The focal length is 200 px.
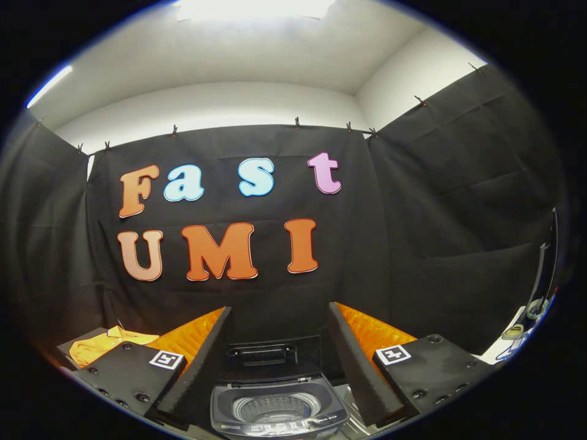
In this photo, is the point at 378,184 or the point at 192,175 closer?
the point at 192,175

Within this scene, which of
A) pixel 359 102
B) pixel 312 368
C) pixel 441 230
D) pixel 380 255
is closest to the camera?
pixel 312 368

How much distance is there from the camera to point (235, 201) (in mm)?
1024

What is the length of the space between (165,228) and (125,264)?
39.8cm

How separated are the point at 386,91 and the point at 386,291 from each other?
90.49 inches

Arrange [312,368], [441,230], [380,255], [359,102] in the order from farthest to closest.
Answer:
[359,102] > [380,255] > [441,230] > [312,368]

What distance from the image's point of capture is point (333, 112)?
6.218 ft

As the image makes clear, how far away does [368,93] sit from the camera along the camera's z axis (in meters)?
1.840

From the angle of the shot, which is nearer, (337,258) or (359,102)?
(337,258)

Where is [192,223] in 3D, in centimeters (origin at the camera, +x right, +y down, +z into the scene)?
(-53.4, 1.9, 95.4)

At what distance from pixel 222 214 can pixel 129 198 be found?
2.082 feet

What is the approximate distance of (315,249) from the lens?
3.502 feet

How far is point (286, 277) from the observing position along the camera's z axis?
100.6 centimetres

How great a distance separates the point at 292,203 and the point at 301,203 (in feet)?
0.172

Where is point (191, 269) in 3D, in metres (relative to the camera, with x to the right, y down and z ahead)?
(-0.532, 0.302, 0.907)

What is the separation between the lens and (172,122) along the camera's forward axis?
139.4cm

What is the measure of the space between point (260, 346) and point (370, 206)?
3.523 ft

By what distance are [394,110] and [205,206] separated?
208.5cm

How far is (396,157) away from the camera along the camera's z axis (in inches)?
45.79

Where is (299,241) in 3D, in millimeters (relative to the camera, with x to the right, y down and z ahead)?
(32, 130, 1054)

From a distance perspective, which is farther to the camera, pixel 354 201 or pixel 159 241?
pixel 354 201

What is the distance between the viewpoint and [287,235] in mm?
1048

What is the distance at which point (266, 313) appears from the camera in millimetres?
945
